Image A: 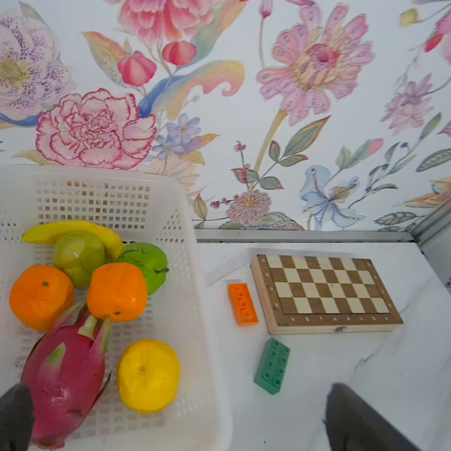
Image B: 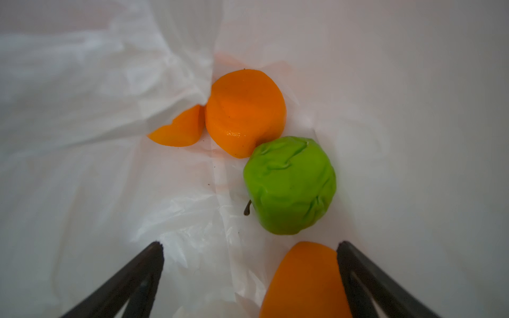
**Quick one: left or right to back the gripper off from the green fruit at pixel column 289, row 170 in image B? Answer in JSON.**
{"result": "left"}

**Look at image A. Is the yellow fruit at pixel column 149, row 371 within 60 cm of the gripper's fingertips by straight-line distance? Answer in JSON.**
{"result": true}

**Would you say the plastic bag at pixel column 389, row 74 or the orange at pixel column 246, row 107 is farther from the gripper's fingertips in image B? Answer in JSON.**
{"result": "plastic bag"}

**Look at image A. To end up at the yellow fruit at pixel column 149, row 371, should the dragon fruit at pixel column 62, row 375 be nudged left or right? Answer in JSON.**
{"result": "right"}

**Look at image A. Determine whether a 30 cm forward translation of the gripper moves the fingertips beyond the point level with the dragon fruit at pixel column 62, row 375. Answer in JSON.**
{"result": true}

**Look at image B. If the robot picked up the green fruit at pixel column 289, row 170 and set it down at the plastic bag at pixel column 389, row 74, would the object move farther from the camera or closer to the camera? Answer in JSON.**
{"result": "farther"}

